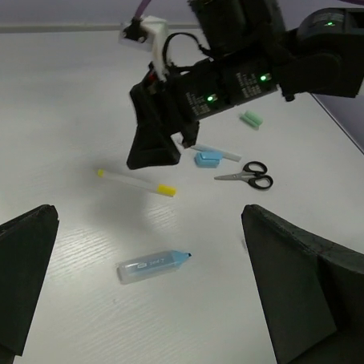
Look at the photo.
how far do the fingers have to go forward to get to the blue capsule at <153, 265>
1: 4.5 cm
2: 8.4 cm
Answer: 2
